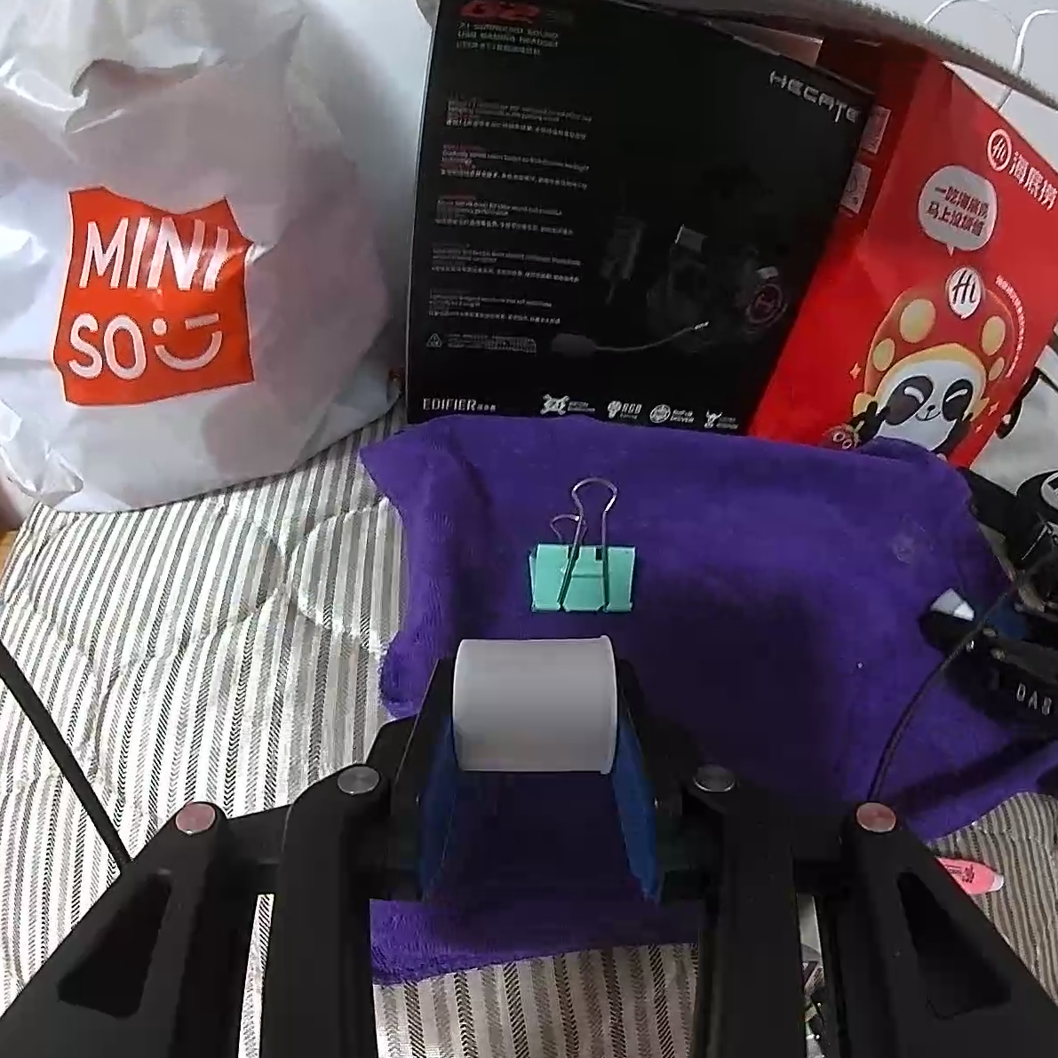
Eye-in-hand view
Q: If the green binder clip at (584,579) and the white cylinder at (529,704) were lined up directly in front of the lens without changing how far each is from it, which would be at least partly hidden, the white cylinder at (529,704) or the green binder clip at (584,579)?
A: The green binder clip.
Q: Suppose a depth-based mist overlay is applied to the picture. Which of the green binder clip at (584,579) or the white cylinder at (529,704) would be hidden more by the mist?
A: The green binder clip.
